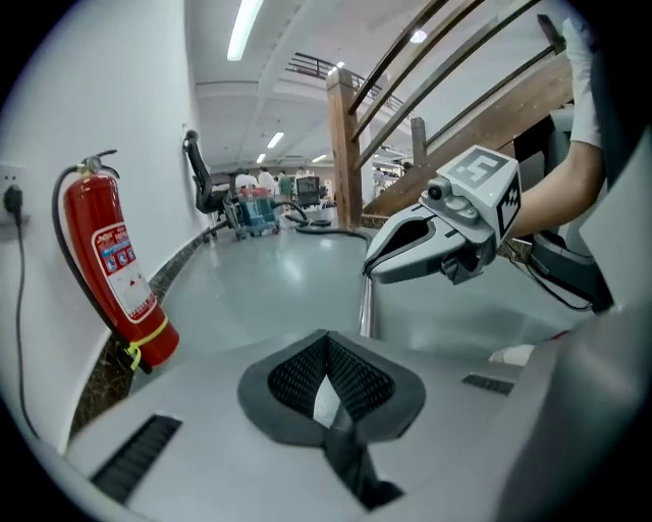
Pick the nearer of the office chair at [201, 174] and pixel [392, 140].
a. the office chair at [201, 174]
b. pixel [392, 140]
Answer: a.
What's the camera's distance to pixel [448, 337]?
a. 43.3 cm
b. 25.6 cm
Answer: b.
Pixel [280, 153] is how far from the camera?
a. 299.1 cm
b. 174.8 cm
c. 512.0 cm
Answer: c.
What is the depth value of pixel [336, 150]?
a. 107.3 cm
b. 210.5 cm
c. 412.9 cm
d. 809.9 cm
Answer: a.
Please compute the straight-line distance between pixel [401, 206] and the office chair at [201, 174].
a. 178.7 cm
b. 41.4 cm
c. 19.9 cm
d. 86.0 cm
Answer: a.
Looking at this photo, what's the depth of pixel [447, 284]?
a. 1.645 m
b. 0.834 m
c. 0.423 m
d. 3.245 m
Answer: c.
